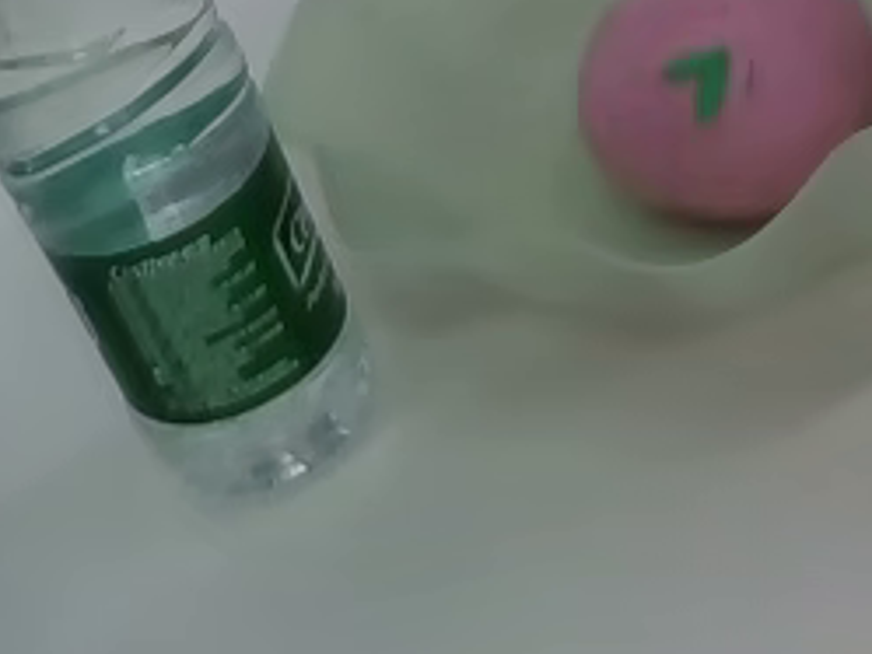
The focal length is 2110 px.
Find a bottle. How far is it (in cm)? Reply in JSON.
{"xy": [117, 103], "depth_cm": 44.6}
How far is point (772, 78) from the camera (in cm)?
47.8
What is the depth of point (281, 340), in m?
0.484
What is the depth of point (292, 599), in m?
0.485
